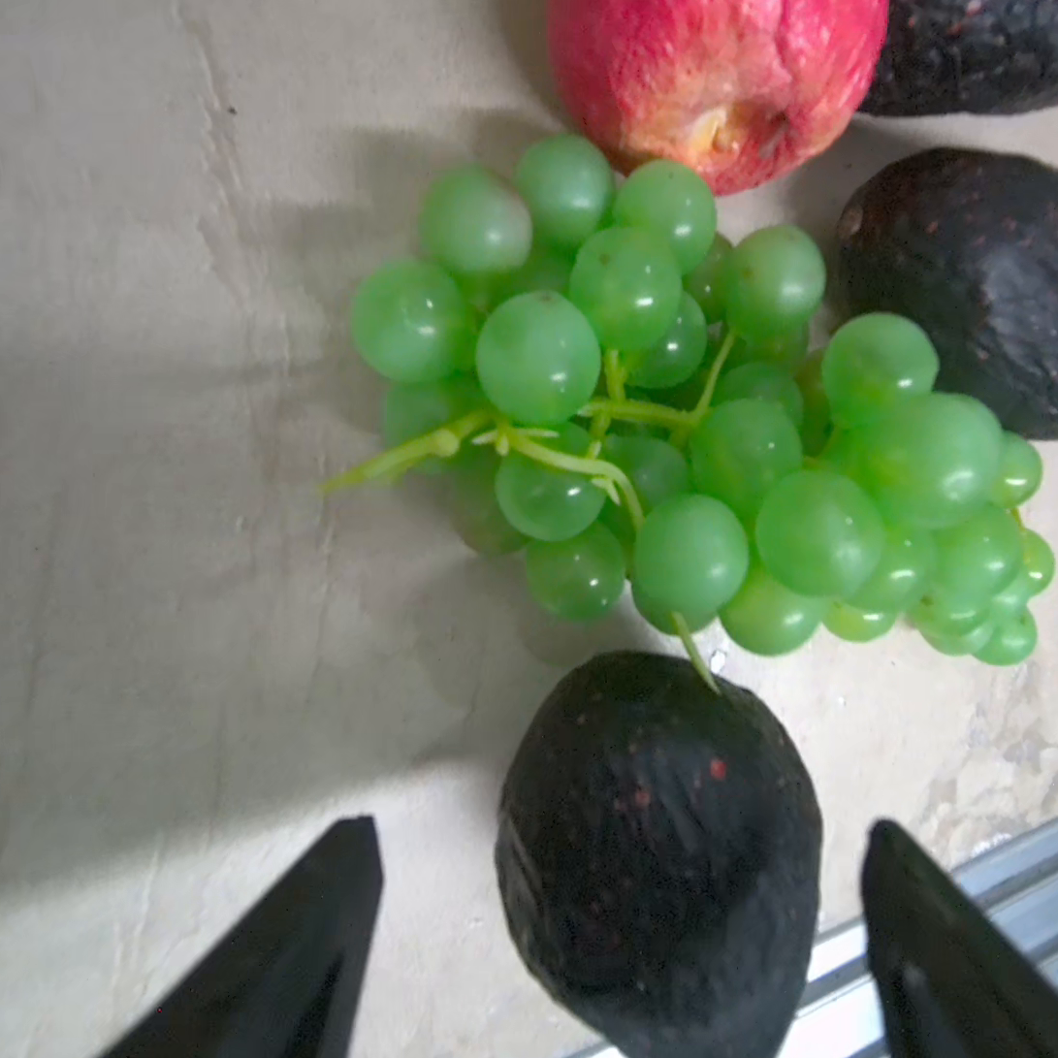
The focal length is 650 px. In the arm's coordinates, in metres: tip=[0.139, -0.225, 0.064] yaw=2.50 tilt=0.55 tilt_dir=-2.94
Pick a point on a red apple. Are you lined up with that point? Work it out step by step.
Red apple: pixel (712, 29)
Spot straight below the gripper: (607, 860)
Gap right in the picture: about 0.016 m
Gap up in the picture: about 0.113 m
Picture right, in the arm's axes = (cos(yaw), sin(yaw)) = (cos(2.50), sin(2.50)) = (-0.801, 0.598)
Picture up, in the arm's axes = (-sin(yaw), cos(yaw)) = (-0.598, -0.801)
Move = gap right * picture right + gap up * picture up = 0.016 * (-0.801, 0.598) + 0.113 * (-0.598, -0.801) = (-0.080, -0.081) m
New position = tip + move = (0.139, -0.225) + (-0.080, -0.081) = (0.059, -0.306) m
Length of the move = sqrt((-0.080)^2 + (-0.081)^2) = 0.114 m
Lined up (within 0.02 m)? 0.114 >= 0.02, so no
